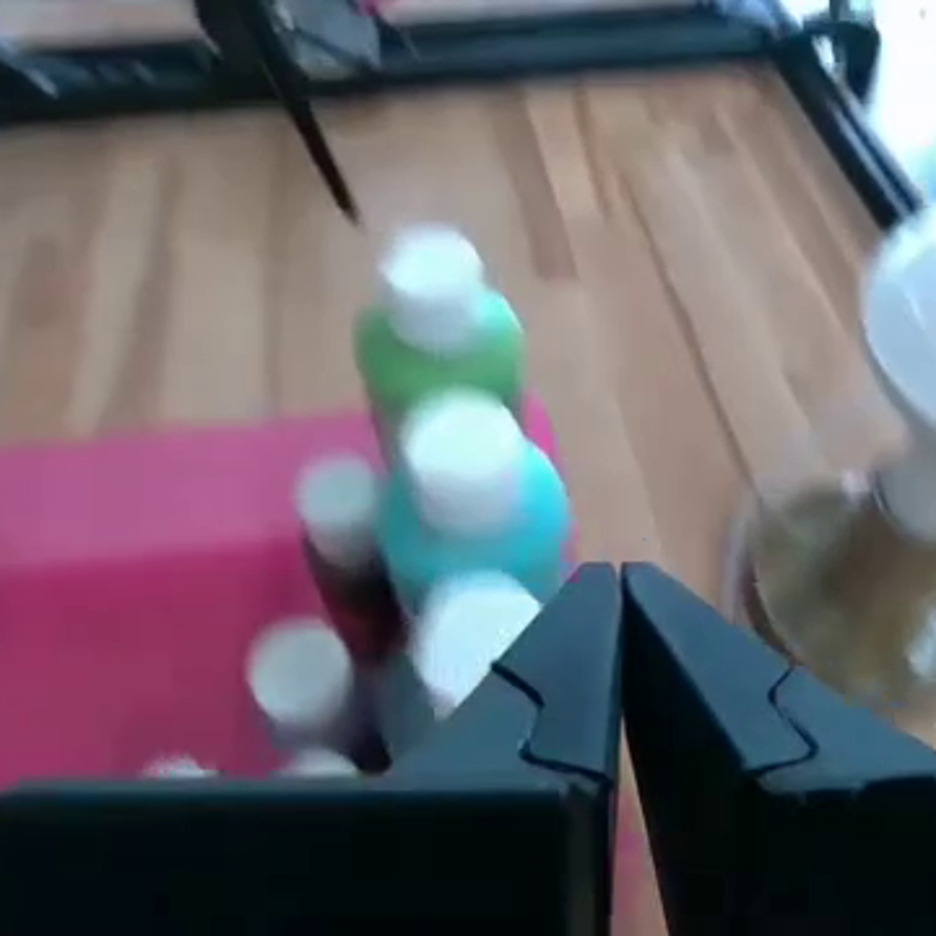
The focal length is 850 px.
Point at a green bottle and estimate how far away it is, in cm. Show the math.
Location: (440, 336)
Opposite edges: (357, 353), (509, 309)
Size in pixels = sqrt((509 - 357)^2 + (353 - 309)^2) = 158 px
Real size ≈ 4.6 cm
Distance = focal length * real size / size in pixels = 850 * 4.6 / 158 = 24.7 cm
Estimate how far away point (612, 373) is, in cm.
42.9
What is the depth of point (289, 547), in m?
0.365
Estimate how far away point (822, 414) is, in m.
0.413
